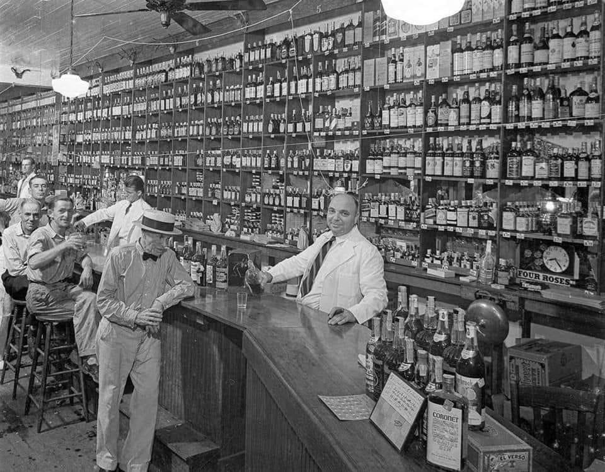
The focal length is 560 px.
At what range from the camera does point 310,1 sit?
6160mm

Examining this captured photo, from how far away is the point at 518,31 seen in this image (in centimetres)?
437

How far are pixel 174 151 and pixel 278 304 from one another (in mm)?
5708

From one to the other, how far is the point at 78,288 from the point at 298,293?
5.94 feet

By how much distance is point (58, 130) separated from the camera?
40.4ft

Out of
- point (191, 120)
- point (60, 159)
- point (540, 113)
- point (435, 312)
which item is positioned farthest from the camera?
point (60, 159)

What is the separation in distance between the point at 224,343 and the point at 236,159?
449cm

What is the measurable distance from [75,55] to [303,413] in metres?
10.2

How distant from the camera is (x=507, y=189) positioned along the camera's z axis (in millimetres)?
4469

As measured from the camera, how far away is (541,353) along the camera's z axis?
12.0 feet

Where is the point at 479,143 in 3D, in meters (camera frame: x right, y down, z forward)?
(1.51, -0.78, 4.75)

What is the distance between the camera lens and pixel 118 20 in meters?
7.84

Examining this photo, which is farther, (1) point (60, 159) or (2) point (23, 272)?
(1) point (60, 159)

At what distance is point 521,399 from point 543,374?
1523 mm

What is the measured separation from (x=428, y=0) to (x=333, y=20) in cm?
414

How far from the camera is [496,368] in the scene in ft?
13.8

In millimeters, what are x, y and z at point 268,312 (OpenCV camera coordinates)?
(-187, 424, 3100)

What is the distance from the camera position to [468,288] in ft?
14.2

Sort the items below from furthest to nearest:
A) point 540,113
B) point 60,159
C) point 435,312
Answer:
point 60,159 → point 540,113 → point 435,312

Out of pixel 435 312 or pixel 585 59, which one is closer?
pixel 435 312

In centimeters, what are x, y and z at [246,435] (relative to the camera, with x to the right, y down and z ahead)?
(-27, 96, 269)

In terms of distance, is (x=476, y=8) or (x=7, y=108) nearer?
(x=476, y=8)

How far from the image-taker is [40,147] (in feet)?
42.8
